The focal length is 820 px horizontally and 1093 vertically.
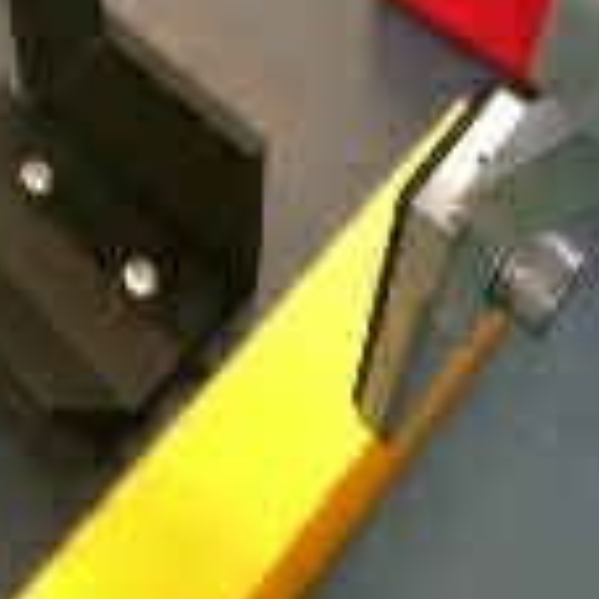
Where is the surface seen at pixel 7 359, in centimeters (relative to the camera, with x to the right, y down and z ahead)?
(-7.6, 1.2, 20.5)

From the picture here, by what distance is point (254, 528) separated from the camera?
19.0 centimetres

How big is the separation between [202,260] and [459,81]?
11.9 cm

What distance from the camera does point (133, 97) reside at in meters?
0.25

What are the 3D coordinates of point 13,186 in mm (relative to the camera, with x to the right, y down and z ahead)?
(-99, -30, 274)

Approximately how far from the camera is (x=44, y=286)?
0.837 feet

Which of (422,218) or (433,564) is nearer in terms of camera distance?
(422,218)

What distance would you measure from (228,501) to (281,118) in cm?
14.6

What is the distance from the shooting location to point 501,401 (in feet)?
0.84

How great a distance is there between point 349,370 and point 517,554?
0.210 feet

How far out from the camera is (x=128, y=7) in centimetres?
33.4

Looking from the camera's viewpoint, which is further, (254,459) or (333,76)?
(333,76)

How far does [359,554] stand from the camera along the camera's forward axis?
22.9 cm

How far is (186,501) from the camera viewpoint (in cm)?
19.1

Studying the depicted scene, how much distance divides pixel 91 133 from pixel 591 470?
6.96 inches

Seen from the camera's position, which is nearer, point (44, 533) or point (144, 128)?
point (44, 533)

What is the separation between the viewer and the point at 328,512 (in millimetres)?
203

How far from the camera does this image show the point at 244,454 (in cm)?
19.9

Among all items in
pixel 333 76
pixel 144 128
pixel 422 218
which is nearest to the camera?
pixel 422 218

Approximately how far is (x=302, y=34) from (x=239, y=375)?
0.15 meters

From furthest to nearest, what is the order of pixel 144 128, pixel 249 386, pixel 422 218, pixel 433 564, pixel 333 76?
pixel 333 76
pixel 144 128
pixel 433 564
pixel 249 386
pixel 422 218

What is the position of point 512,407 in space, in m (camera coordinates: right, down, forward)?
(0.062, 0.025, 0.257)

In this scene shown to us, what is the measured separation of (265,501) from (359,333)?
4.5cm
